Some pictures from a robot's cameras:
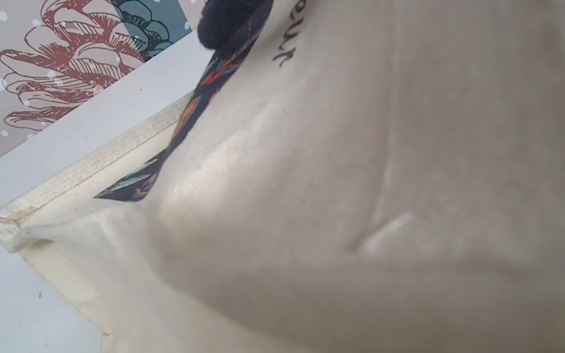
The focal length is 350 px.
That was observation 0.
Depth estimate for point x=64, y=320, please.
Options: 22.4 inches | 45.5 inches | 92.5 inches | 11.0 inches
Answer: 11.0 inches
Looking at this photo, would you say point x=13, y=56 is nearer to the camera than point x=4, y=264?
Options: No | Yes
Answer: No
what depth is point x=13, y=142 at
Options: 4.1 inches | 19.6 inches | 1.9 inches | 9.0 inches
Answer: 19.6 inches
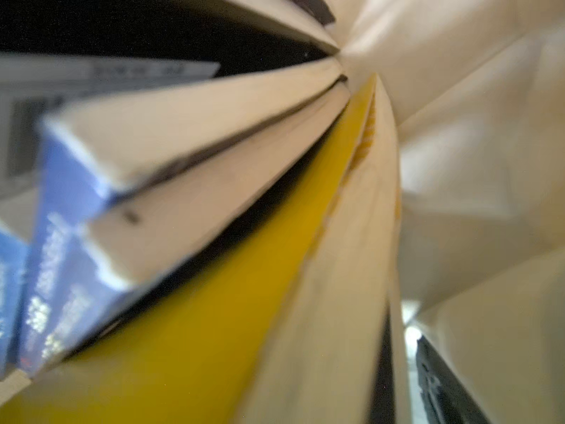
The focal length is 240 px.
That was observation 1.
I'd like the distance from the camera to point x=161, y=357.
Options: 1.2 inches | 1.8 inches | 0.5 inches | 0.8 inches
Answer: 1.8 inches
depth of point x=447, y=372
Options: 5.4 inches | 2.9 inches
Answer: 2.9 inches
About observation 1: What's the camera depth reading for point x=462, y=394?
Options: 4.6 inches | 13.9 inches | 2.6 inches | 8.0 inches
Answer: 2.6 inches
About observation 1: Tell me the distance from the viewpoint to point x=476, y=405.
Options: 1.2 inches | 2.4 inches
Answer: 2.4 inches
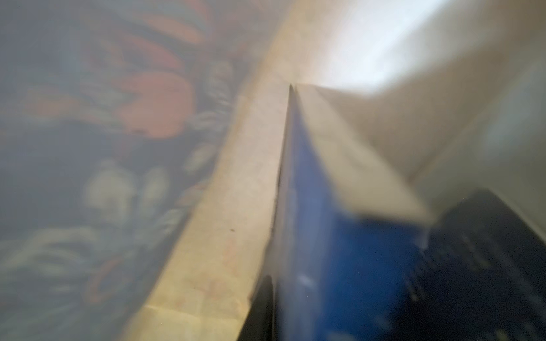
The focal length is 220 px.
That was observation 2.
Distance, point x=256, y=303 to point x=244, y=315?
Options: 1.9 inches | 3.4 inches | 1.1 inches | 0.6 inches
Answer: 3.4 inches
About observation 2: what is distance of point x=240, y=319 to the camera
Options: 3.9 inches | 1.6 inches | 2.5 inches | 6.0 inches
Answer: 6.0 inches
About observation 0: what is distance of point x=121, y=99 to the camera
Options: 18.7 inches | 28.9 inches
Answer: 18.7 inches
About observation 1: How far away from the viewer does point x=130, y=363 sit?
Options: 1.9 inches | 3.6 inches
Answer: 1.9 inches
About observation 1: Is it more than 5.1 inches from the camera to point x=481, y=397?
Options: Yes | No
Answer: No
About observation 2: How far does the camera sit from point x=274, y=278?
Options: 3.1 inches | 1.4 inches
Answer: 3.1 inches
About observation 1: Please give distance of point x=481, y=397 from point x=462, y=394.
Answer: 0.3 inches
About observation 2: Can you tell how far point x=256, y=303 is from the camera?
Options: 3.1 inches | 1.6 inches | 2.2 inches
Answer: 3.1 inches
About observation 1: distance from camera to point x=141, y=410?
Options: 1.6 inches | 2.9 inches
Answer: 1.6 inches
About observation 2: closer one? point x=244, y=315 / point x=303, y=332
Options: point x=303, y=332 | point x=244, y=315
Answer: point x=303, y=332
